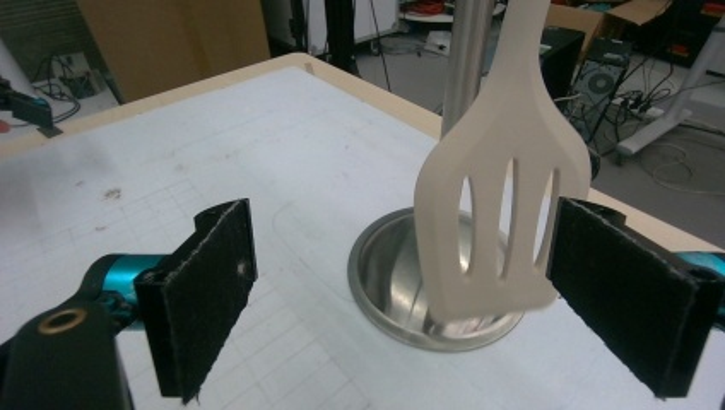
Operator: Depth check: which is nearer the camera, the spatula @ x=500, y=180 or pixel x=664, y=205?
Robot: The spatula @ x=500, y=180.
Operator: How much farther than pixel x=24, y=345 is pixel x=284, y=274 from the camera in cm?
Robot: Roughly 25.9 cm.
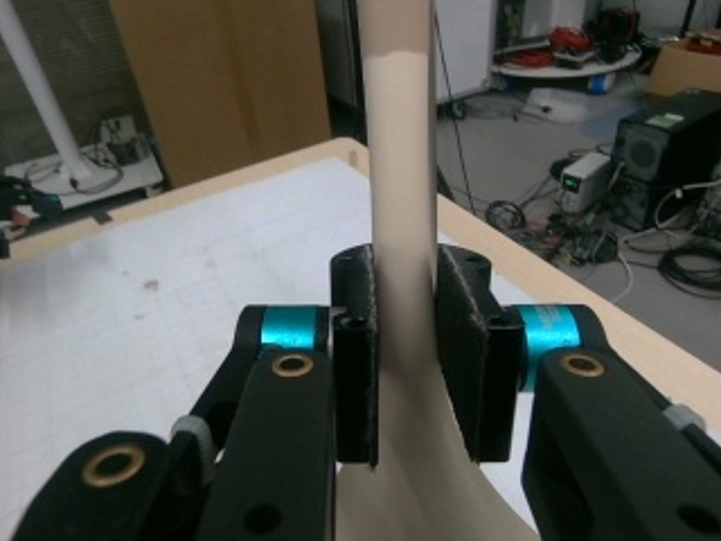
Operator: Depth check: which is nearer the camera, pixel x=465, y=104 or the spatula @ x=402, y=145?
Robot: The spatula @ x=402, y=145.
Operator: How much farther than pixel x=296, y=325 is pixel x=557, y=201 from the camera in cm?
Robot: Roughly 167.8 cm.
